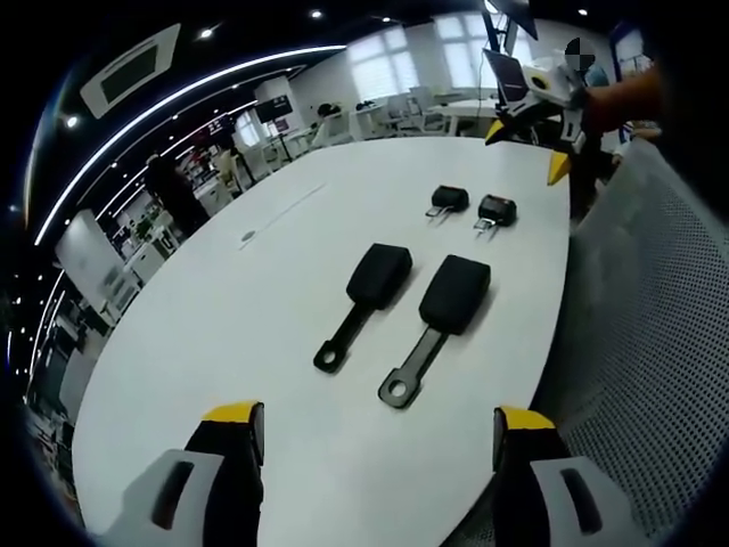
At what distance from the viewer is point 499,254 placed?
0.267 meters

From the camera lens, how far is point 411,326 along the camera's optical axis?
237 mm

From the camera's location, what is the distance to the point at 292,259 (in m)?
0.373

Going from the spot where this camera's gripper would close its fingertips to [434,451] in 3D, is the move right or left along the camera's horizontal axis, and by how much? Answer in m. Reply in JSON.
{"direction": "right", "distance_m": 0.043}

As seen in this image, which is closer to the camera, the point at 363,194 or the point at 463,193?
the point at 463,193

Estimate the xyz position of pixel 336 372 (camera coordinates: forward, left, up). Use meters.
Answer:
(0.224, 0.038, -0.080)

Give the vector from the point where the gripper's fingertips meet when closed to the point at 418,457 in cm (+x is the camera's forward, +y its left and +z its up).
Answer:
(3.8, -3.0, -7.2)

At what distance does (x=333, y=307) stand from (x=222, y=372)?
0.175m

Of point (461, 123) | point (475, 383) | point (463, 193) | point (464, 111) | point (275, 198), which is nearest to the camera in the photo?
point (475, 383)

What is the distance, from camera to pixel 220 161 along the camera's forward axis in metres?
1.763

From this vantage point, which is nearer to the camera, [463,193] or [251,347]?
[251,347]

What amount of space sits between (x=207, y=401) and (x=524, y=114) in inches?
23.16

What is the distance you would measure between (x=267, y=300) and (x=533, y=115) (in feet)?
1.587

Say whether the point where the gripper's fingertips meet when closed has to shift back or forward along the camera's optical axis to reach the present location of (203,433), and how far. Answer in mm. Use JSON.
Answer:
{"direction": "back", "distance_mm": 53}

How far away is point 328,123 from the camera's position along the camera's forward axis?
1835 millimetres

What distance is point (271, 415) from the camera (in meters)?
0.205

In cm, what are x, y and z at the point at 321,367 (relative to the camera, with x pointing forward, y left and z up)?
(22.6, 5.3, -7.6)

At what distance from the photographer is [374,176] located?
523mm

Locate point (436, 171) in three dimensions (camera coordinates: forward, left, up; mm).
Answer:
(464, -133, 256)

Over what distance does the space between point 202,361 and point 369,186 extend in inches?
18.07

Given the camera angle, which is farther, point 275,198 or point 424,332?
point 275,198

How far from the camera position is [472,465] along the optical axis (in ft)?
0.450

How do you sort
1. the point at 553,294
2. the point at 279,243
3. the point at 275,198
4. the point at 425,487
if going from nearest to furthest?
the point at 425,487 < the point at 553,294 < the point at 279,243 < the point at 275,198

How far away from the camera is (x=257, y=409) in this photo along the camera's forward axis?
0.289ft

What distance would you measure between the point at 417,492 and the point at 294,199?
618 millimetres

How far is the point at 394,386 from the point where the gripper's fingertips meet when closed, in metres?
0.085

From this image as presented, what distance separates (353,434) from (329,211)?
394mm
